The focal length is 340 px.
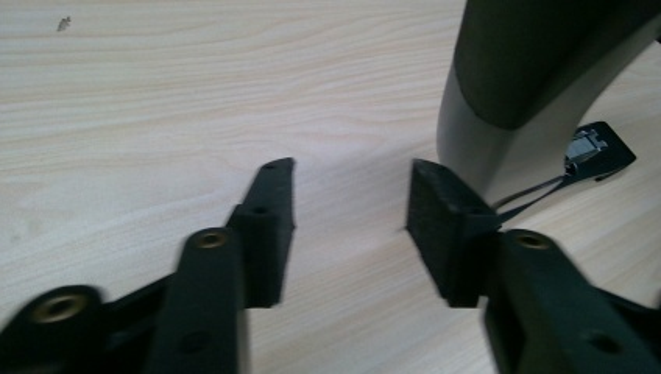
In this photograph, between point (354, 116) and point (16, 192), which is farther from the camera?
point (354, 116)

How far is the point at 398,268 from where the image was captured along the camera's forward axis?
208 millimetres

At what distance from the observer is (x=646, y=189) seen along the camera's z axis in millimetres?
310

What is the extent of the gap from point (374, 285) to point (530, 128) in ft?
0.402

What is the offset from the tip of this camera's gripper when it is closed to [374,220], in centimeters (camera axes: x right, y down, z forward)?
(1.9, 2.0, 10.8)

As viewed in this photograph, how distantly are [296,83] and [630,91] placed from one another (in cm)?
39.5

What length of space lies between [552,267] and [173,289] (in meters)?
0.071

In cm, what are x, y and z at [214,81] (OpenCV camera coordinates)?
(-8.2, -7.5, 23.9)

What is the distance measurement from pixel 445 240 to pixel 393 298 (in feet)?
0.411

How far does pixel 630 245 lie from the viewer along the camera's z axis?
0.270 m

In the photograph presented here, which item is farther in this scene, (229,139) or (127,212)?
(229,139)

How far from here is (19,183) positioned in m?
0.175

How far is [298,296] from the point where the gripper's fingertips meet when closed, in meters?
0.098

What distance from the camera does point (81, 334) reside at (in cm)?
5.4

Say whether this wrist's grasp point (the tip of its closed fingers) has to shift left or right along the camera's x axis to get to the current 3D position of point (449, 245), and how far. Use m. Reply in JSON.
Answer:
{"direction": "right", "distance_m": 0.019}

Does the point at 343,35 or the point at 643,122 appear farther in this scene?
the point at 643,122

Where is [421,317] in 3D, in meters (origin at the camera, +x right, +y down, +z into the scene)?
(0.053, 0.076, 0.198)

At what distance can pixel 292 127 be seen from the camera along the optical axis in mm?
238

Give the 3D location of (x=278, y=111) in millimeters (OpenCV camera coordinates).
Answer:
(-37, -54, 241)

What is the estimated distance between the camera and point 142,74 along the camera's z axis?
226 mm

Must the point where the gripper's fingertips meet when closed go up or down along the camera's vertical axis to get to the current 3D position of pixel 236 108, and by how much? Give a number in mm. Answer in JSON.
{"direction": "up", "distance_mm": 56}

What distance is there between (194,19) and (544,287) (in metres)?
0.290

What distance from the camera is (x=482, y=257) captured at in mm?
81

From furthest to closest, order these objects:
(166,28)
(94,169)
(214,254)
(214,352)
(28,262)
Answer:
(166,28), (94,169), (28,262), (214,254), (214,352)

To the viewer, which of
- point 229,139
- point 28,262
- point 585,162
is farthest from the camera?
point 585,162

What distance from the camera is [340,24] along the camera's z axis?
30.6 cm
